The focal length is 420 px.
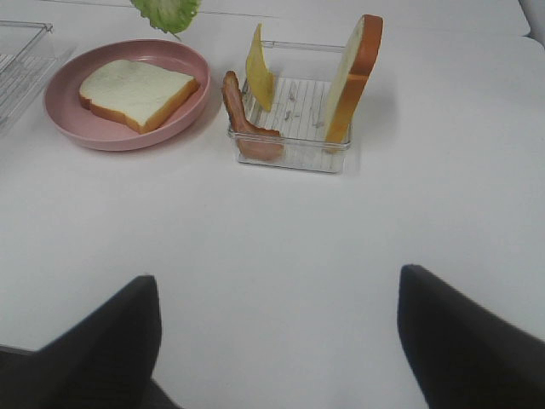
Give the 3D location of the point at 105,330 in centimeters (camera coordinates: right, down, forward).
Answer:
(-3.4, 2.9, 8.7)

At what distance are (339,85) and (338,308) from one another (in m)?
0.235

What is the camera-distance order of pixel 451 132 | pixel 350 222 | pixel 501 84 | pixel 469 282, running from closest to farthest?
1. pixel 469 282
2. pixel 350 222
3. pixel 451 132
4. pixel 501 84

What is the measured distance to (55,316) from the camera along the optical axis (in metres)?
0.373

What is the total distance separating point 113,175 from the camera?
0.478 meters

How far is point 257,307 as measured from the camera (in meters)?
0.375

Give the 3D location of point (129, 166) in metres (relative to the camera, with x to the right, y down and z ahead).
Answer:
(-0.163, -0.026, 0.487)

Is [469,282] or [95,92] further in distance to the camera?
[95,92]

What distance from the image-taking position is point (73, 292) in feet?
1.271

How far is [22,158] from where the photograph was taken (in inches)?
19.57

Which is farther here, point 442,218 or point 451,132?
point 451,132

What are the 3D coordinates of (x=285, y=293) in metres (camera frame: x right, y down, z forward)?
(0.012, 0.094, 0.383)

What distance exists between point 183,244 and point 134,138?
14.1cm

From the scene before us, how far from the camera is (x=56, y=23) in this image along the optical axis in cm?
69.1

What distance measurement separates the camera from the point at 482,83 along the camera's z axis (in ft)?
1.908

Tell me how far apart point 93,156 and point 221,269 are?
22.0cm

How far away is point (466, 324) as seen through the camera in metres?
0.086

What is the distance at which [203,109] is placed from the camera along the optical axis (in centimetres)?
55.2

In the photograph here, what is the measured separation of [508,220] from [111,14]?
0.655 m

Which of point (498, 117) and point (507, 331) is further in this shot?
point (498, 117)

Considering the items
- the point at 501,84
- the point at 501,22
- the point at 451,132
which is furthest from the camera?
the point at 501,22

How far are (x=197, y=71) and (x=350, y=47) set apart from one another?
0.220 metres

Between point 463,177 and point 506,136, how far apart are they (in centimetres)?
9.6
